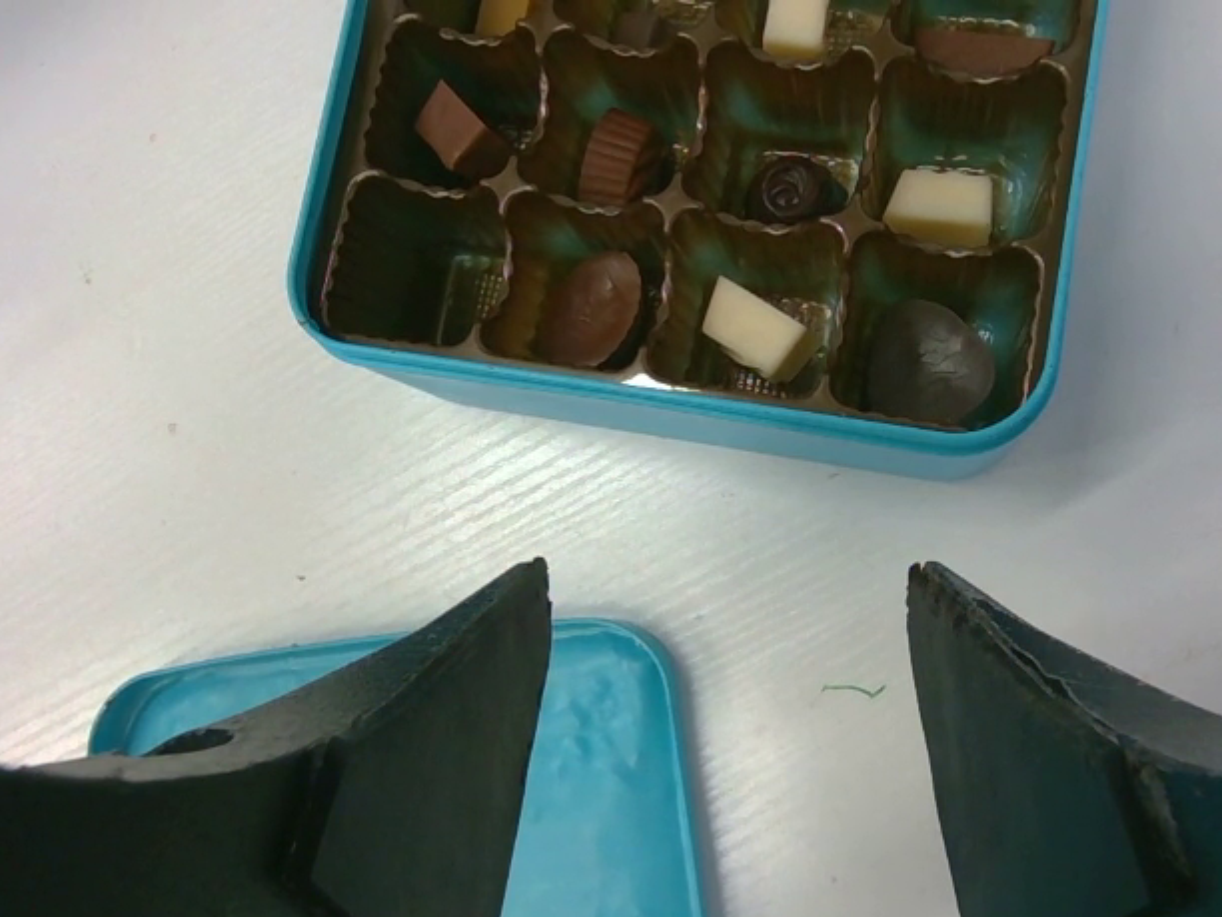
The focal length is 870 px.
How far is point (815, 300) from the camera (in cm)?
22.6
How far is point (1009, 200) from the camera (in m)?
0.224
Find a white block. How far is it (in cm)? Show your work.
Position in the image: (941, 200)
Opposite edges: (888, 203), (992, 212)
Size in pixels = sqrt((992 - 888)^2 + (212 - 203)^2) = 104 px
Physical size: about 2.5 cm
Depth = focal length * physical size / size in pixels = 870 * 2.5 / 104 = 20.9 cm
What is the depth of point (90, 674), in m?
0.276
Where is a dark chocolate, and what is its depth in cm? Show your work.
Position in the image: (929, 354)
Opposite edges: (869, 350), (994, 375)
Size in pixels = sqrt((994 - 869)^2 + (375 - 350)^2) = 127 px
Physical size: about 3.2 cm
Depth = focal length * physical size / size in pixels = 870 * 3.2 / 127 = 21.9 cm
